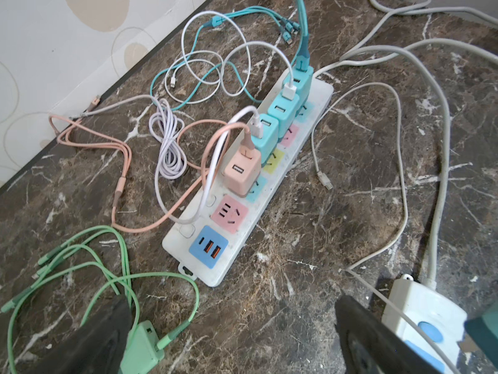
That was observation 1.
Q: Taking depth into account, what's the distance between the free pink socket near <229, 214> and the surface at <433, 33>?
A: 458mm
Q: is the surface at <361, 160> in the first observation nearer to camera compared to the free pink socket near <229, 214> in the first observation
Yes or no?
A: No
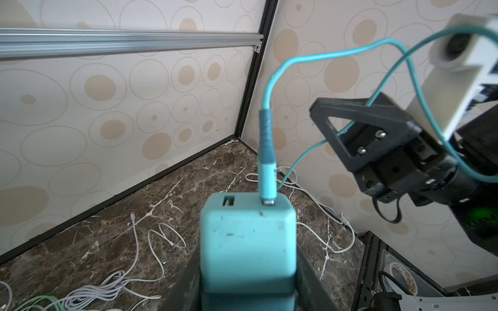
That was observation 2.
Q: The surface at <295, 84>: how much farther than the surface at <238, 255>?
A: 606mm
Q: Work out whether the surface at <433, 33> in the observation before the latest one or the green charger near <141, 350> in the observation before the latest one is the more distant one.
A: The surface at <433, 33> in the observation before the latest one
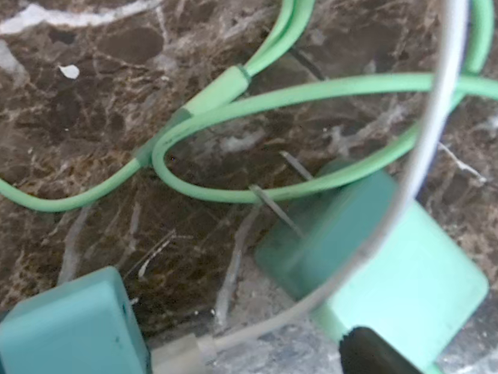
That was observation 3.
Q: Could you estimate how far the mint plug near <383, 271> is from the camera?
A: 122mm
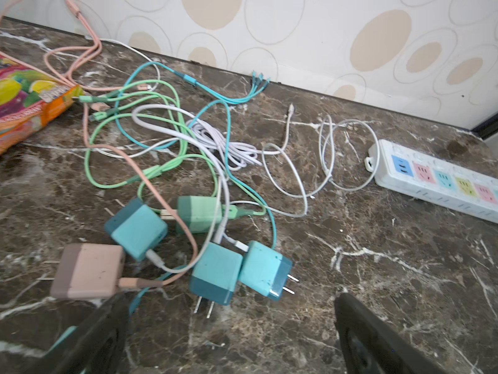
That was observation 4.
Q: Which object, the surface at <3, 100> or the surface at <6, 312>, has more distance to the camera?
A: The surface at <3, 100>
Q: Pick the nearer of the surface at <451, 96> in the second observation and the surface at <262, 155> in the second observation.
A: The surface at <262, 155> in the second observation
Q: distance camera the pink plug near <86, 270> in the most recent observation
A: 163mm
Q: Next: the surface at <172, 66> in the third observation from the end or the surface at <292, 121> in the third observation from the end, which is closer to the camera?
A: The surface at <172, 66> in the third observation from the end
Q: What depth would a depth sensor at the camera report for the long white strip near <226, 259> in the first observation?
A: 228mm
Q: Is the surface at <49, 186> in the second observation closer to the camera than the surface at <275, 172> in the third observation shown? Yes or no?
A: No
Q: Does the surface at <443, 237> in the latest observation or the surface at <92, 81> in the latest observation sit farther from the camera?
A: The surface at <443, 237> in the latest observation
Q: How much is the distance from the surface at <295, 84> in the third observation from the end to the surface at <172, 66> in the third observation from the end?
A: 436mm
